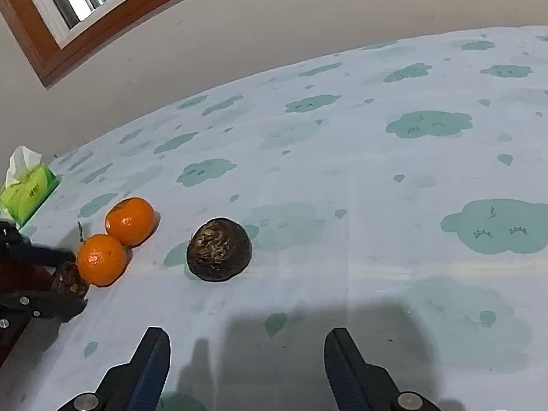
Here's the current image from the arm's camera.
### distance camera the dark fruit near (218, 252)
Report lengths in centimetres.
18.8 cm

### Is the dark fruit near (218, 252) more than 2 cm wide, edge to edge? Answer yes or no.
yes

